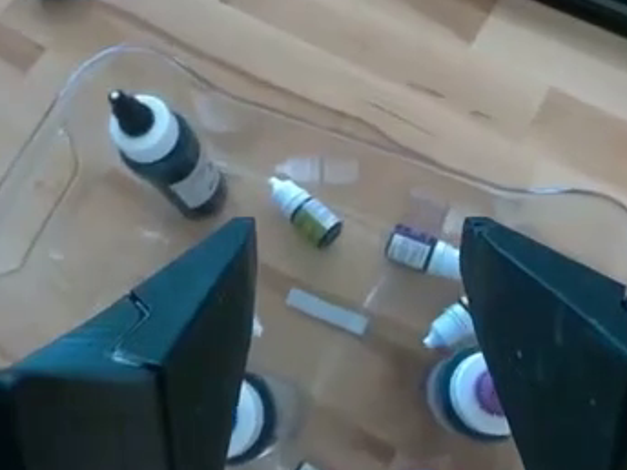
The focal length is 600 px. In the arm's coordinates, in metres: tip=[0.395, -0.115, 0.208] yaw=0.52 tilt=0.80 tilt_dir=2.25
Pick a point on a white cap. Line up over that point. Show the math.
White cap: at (451, 330)
Where the gripper would land: (407, 360)
Offset right in the picture ≈ 0.022 m
Offset up in the picture ≈ 0.013 m
Picture right, in the arm's axes = (cos(yaw), sin(yaw)) = (cos(0.52), sin(0.52)) = (0.868, 0.497)
Picture up, in the arm's axes = (-sin(yaw), cos(yaw)) = (-0.497, 0.868)
Move = offset right · picture right + offset up · picture up = 0.022 · (0.868, 0.497) + 0.013 · (-0.497, 0.868) = (0.013, 0.022) m
New position = tip + move = (0.395, -0.115) + (0.013, 0.022) = (0.408, -0.093) m
Distance to move = √(0.013² + 0.022²) = 0.026 m
Lined up to begin with (within 0.02 m)? 0.026 ≥ 0.02, so no
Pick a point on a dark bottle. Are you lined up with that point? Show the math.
Dark bottle: at (159, 148)
Where the gripper would land: (407, 360)
Offset right in the picture ≈ -0.102 m
Offset up in the picture ≈ 0.082 m
Picture right, in the arm's axes = (cos(yaw), sin(yaw)) = (cos(0.52), sin(0.52)) = (0.868, 0.497)
Picture up, in the arm's axes = (-sin(yaw), cos(yaw)) = (-0.497, 0.868)
Move = offset right · picture right + offset up · picture up = -0.102 · (0.868, 0.497) + 0.082 · (-0.497, 0.868) = (-0.129, 0.020) m
New position = tip + move = (0.395, -0.115) + (-0.129, 0.020) = (0.266, -0.095) m
Distance to move = √((-0.129)² + 0.020²) = 0.131 m
Lined up (within 0.02 m)? 0.131 ≥ 0.02, so no
